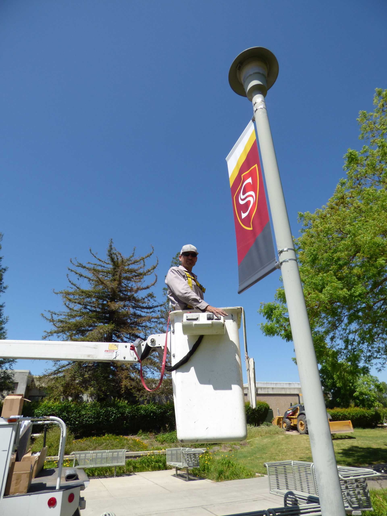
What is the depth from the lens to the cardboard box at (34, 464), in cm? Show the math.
Opposite edges: (38, 451), (32, 478)
Real size across the view ~ 29.8 cm
Apparent size = sqrt((38 - 32)**2 + (478 - 451)**2) = 28 px
Focal length ~ 310 px
Depth = focal length * real size / apparent size = 310 * 29.8 / 28 = 329.9 cm
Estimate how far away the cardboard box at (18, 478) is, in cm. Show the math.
Opposite edges: (22, 461), (16, 494)
Real size across the view ~ 35.1 cm
Apparent size = sqrt((22 - 16)**2 + (494 - 461)**2) = 34 px
Depth = focal length * real size / apparent size = 310 * 35.1 / 34 = 320.0 cm
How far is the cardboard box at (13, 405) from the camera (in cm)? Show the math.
Opposite edges: (3, 402), (29, 402)
Real size across the view ~ 30.2 cm
Apparent size = 29 - 3 = 26 px
Depth = focal length * real size / apparent size = 310 * 30.2 / 26 = 360.1 cm
